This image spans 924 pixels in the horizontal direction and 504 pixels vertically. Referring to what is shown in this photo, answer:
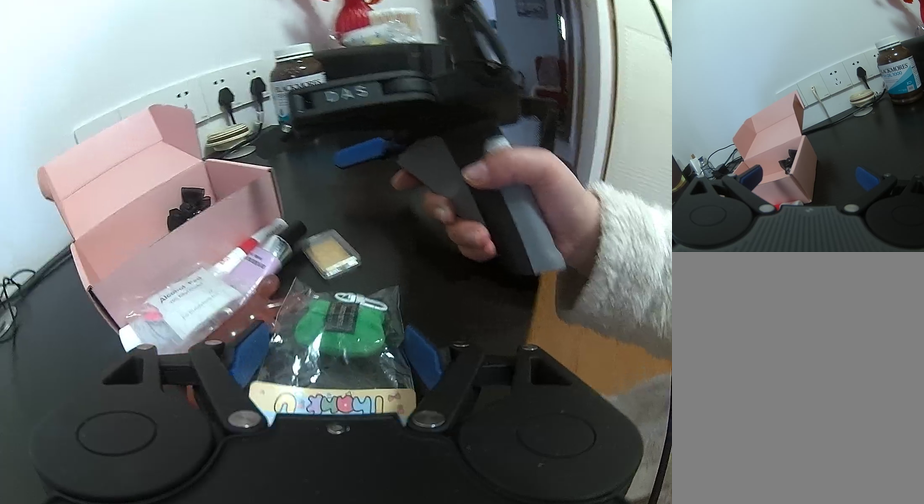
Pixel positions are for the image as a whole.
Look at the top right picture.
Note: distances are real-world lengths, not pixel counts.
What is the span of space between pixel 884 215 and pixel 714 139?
29.54 inches

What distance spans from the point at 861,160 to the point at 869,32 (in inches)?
17.38

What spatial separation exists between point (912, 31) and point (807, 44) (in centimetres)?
42.4

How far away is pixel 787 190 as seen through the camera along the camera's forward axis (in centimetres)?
17.3

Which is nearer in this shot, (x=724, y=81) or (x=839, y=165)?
(x=839, y=165)

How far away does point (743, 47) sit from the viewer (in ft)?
1.554

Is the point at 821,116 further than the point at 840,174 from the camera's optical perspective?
Yes

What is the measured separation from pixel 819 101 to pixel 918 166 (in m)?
0.382

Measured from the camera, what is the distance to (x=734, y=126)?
0.587 meters

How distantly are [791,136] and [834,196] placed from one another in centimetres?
15.2

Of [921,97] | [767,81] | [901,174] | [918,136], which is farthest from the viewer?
[767,81]

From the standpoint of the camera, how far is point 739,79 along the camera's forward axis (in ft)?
1.696

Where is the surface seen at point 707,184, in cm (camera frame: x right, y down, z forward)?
(-5.6, 3.4, 6.9)

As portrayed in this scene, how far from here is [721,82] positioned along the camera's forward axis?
534 mm

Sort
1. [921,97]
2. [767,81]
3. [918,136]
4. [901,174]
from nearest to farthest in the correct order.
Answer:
[901,174], [918,136], [921,97], [767,81]

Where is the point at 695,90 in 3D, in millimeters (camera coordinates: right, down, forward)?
(-516, -181, 571)

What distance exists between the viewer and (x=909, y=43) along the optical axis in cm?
23.6

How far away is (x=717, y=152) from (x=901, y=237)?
0.785 metres

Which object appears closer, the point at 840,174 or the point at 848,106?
the point at 840,174

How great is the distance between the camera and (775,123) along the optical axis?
0.393m

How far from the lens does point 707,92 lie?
1.844 feet

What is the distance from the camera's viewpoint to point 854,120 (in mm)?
354

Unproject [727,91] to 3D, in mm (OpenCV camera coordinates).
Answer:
(-300, -146, 543)
